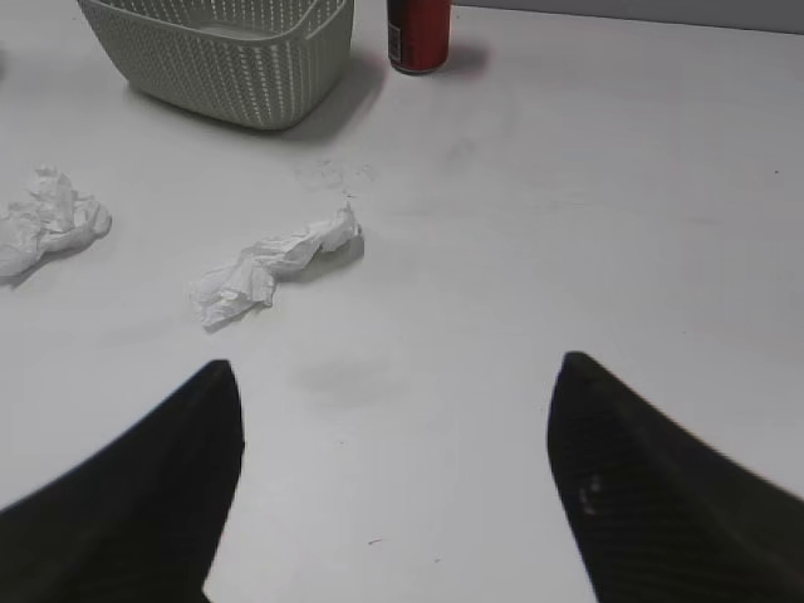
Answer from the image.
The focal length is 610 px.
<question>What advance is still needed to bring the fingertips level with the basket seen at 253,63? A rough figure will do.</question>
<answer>37 centimetres</answer>
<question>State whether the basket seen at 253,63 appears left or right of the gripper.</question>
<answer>left</answer>
